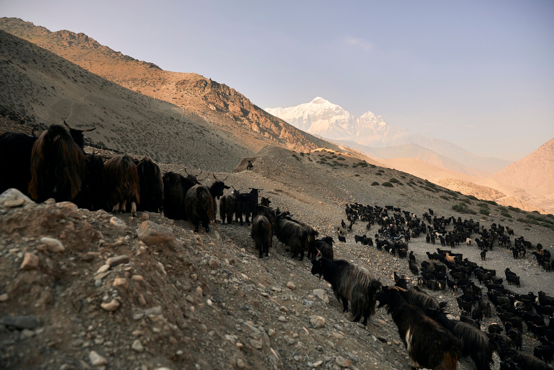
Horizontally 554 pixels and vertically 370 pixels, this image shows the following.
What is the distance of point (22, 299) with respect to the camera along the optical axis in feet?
7.09

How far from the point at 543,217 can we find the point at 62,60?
80072 mm

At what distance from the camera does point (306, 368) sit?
372cm

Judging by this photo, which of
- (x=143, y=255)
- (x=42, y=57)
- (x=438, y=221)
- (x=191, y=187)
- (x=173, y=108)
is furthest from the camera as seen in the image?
(x=173, y=108)

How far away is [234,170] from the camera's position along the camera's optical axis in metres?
29.6

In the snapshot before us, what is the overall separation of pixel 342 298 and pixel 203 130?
60366 mm

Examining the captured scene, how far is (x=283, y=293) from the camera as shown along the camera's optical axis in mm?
5496

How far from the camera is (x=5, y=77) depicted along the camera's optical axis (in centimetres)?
3094

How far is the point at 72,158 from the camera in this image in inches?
171

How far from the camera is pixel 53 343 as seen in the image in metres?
2.00

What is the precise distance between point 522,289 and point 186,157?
1738 inches

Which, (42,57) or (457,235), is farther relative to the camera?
(42,57)

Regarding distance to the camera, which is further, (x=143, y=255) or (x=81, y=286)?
(x=143, y=255)

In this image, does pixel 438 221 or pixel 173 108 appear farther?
pixel 173 108

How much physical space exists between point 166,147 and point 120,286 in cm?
4507

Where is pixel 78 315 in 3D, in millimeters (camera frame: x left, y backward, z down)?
(1893, -2330, 1240)

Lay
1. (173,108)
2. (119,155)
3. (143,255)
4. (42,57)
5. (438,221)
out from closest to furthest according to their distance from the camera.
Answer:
(143,255), (119,155), (438,221), (42,57), (173,108)

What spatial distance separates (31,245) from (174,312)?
65.8 inches

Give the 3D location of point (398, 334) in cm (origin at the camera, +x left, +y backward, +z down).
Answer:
(-321, -650, 397)

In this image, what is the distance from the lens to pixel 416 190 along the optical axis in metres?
32.0

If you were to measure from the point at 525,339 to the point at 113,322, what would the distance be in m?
11.8

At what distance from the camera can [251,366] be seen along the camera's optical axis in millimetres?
3127

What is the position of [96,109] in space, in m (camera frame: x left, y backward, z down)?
(29.90, -40.62, -12.56)
